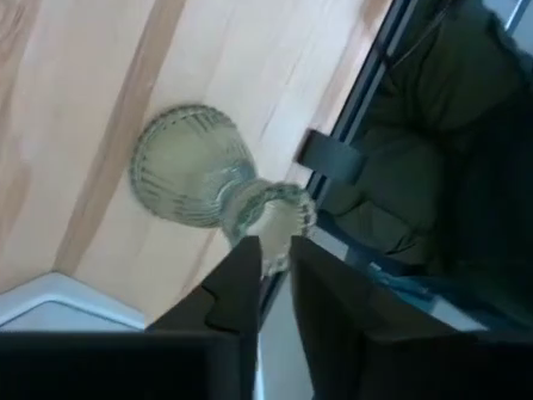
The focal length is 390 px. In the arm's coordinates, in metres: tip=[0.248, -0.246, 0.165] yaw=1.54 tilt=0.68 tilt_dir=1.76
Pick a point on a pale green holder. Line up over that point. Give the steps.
Pale green holder: pixel (196, 184)
Going straight down, the gripper lands at: (113, 184)
Error right in the picture ≈ 0.025 m
Error up in the picture ≈ 0.005 m
Picture right, in the arm's axes = (cos(yaw), sin(yaw)) = (cos(1.54), sin(1.54)) = (0.031, 1.000)
Picture up, in the arm's axes = (-sin(yaw), cos(yaw)) = (-1.000, 0.031)
Move = error right × picture right + error up × picture up = 0.025 × (0.031, 1.000) + 0.005 × (-1.000, 0.031) = (-0.004, 0.025) m
New position = tip + move = (0.248, -0.246) + (-0.004, 0.025) = (0.244, -0.221) m
Length of the move = √((-0.004)² + 0.025²) = 0.025 m
Lined up already (within 0.02 m)? 0.025 ≥ 0.02, so no
